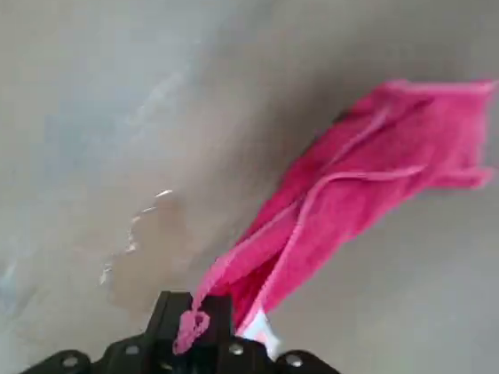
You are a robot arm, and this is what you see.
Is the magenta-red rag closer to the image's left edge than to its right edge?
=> no
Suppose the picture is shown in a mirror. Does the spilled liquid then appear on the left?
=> no
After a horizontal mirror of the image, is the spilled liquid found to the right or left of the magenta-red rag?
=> right
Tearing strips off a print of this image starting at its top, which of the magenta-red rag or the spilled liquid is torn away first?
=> the magenta-red rag
